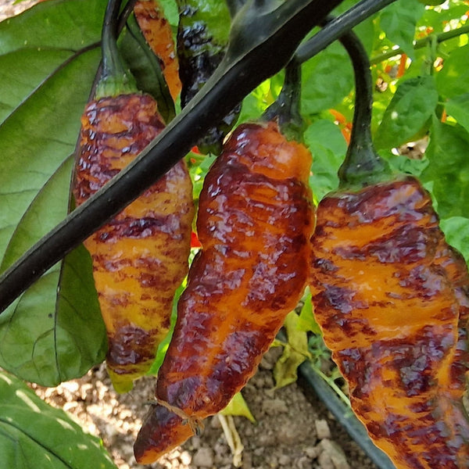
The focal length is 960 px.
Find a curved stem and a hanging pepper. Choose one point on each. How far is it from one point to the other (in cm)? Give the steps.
Curved stem: at (360, 136), depth ~ 23.3 cm
Hanging pepper: at (234, 280), depth ~ 23.1 cm
Difference across the image ~ 4.6 cm
Depth difference = 23.3 - 23.1 = 0.2 cm
Straight-line distance = sqrt(difference across the image**2 + depth difference**2) = sqrt(4.6**2 + 0.2**2) = 4.6 cm
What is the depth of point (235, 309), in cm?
23.4
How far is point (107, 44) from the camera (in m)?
0.246
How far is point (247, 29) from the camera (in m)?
0.204
